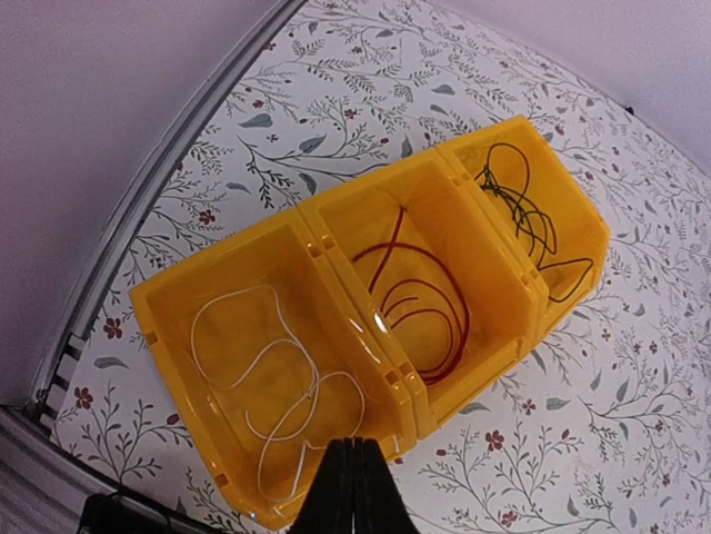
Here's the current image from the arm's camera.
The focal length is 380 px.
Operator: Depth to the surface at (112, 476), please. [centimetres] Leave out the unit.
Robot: 21.9
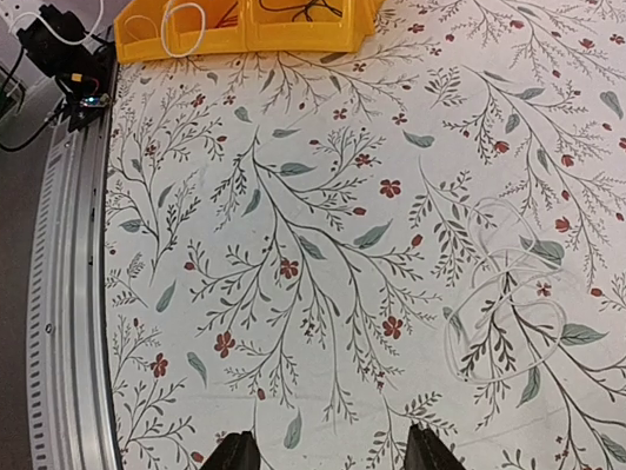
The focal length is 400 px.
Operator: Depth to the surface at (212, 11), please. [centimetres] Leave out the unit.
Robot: 46.0
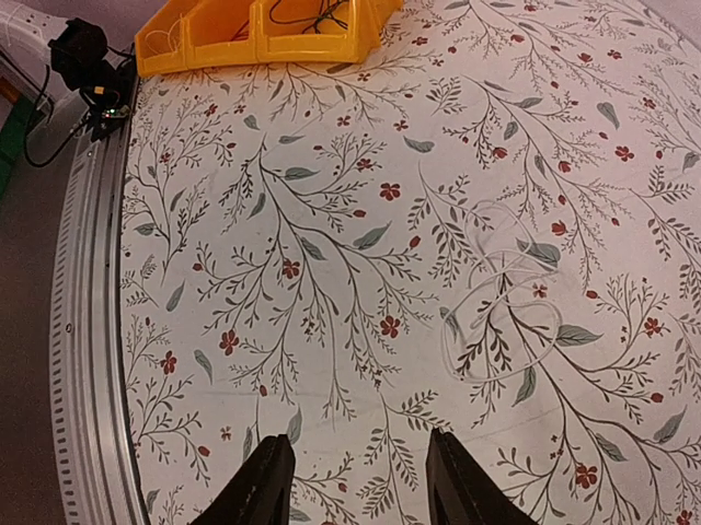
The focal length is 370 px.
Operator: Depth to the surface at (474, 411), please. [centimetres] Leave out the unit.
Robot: 20.6
